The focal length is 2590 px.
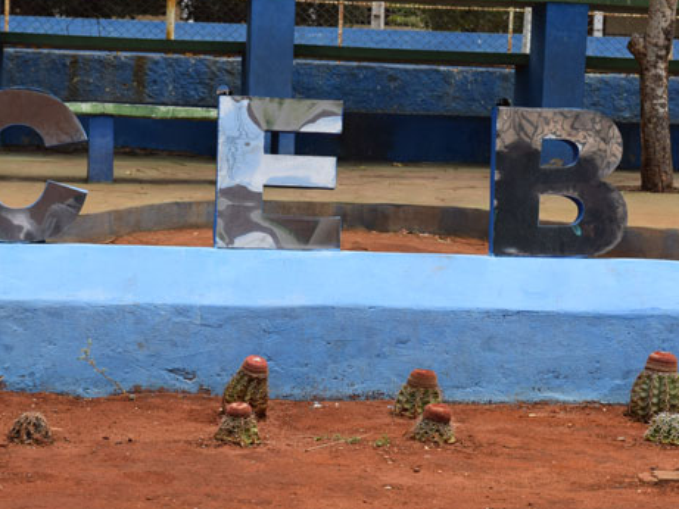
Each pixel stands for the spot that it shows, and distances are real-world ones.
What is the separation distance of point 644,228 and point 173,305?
28.7 ft

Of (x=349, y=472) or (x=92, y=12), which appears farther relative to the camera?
(x=92, y=12)

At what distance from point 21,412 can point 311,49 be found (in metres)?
18.9

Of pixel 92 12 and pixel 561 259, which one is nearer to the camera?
pixel 561 259

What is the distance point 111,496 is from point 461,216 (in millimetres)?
13434

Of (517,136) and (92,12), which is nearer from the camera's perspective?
(517,136)

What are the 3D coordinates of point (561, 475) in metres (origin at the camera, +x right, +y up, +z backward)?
(0.92, -0.92, -10.74)

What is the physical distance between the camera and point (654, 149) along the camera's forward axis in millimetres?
26304

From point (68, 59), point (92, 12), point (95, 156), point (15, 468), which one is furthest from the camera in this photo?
point (92, 12)

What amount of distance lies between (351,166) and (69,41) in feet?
12.0

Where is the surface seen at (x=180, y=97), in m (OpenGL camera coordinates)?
(-1.99, 1.96, -32.41)

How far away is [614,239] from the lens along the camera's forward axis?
1400 centimetres

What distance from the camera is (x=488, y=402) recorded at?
1325 centimetres

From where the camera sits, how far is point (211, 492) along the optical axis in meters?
9.85

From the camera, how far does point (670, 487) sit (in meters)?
10.3

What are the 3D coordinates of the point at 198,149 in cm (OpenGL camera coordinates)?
(-175, 131, -3217)

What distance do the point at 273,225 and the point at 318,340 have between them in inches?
44.3

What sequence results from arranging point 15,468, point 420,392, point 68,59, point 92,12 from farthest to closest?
point 92,12
point 68,59
point 420,392
point 15,468

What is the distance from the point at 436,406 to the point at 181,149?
824 inches

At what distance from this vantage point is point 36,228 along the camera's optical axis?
45.3 ft

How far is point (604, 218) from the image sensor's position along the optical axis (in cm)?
1403

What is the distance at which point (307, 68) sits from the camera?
106 ft

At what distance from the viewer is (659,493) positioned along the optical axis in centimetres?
1016
